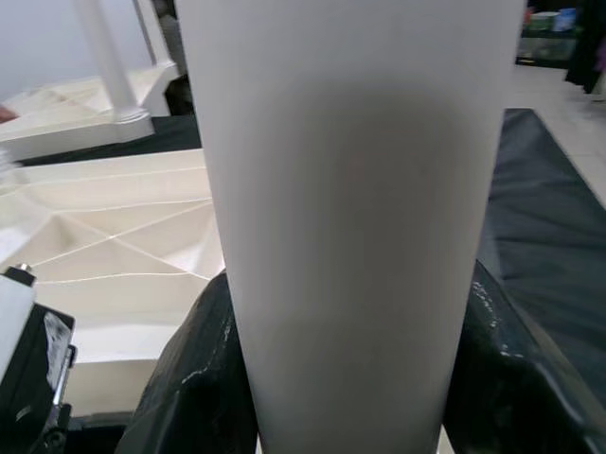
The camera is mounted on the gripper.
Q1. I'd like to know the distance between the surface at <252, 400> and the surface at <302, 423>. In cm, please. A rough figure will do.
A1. ~1 cm

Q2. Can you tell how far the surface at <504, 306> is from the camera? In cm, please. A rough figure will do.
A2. ~6 cm

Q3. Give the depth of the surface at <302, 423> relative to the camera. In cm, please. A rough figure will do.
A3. ~6 cm

